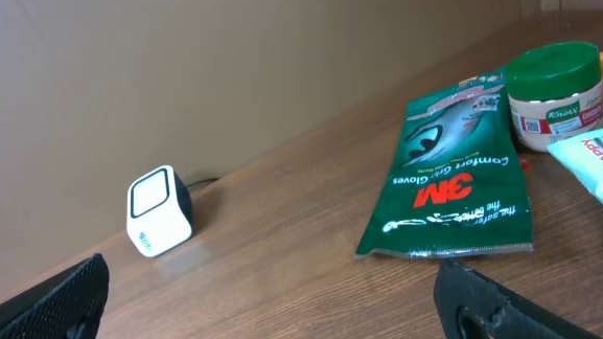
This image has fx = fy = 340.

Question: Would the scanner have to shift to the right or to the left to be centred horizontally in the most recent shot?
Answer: Right.

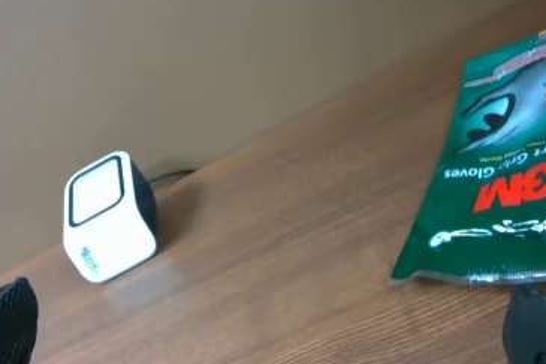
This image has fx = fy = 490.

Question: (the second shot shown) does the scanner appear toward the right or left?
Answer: Left.

